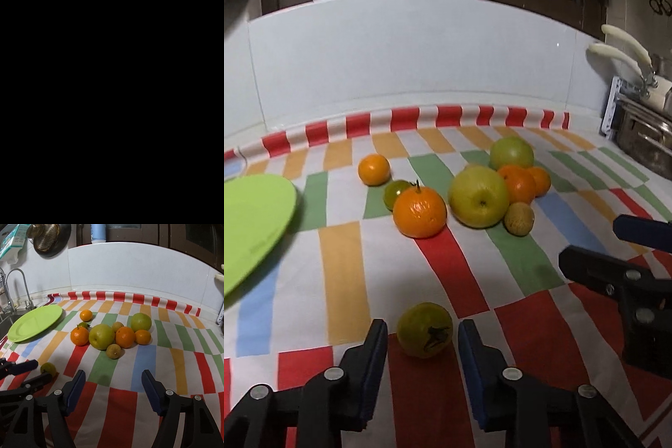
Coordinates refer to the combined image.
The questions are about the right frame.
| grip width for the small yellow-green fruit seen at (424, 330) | 29 mm. |
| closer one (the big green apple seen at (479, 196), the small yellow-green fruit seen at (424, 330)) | The small yellow-green fruit. |
